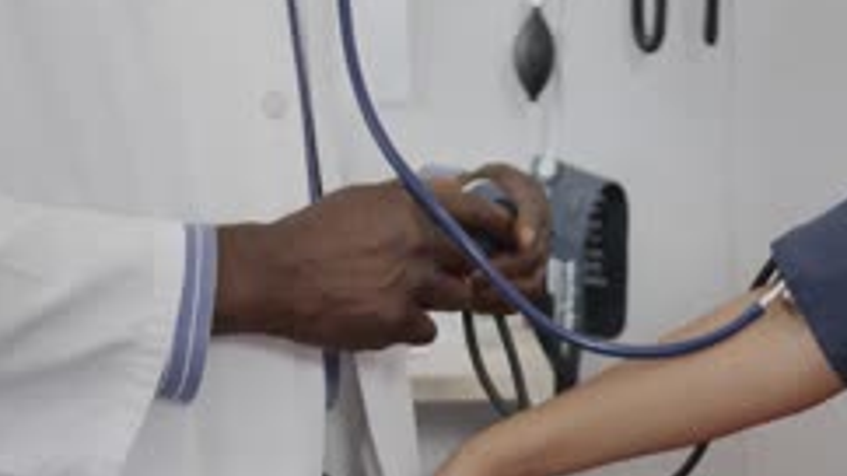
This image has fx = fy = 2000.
Q1. Looking at this picture, how long is the light blue shirt cuff at x=194, y=316?
A1. approx. 9.3 centimetres

Q2. Estimate the camera's range to the light blue shirt cuff at x=194, y=316.
A2. approx. 105.1 centimetres

